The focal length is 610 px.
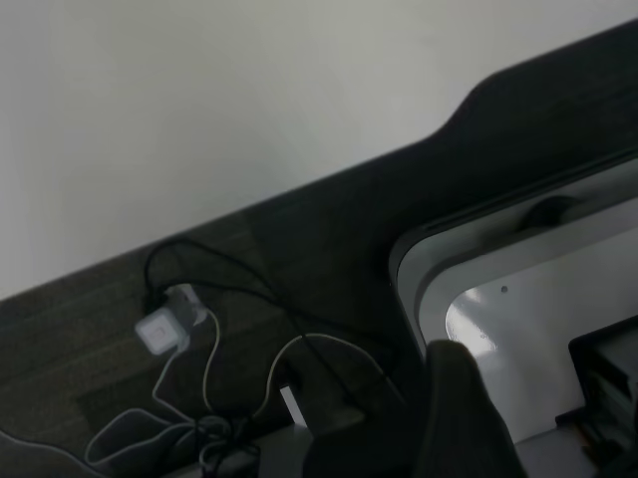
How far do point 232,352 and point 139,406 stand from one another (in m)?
0.242

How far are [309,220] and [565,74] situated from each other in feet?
1.982

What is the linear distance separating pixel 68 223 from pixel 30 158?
0.050m

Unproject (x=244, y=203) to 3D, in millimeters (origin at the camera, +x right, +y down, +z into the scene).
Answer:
(-58, -31, 437)

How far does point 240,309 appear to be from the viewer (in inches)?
52.51

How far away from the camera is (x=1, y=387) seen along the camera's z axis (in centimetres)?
133.9

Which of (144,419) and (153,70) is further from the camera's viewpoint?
(144,419)

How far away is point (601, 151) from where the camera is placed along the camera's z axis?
1.299 metres

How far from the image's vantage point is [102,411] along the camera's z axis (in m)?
1.363

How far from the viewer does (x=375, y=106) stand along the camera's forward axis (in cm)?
42.9

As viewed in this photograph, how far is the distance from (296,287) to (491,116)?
1.792 ft

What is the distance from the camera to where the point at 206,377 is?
1.362 meters

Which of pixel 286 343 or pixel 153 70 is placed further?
pixel 286 343

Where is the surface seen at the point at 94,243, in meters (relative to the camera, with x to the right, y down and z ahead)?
(-0.165, -0.002, 0.438)

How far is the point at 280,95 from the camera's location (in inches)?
16.69

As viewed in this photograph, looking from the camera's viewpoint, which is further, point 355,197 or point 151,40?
point 355,197

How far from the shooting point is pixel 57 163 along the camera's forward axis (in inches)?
16.76

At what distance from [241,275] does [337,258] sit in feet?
0.690

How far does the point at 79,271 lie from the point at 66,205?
0.049 metres

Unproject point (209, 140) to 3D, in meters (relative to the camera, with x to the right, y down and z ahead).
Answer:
(-0.081, -0.074, 0.428)

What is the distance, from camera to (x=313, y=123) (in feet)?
1.408
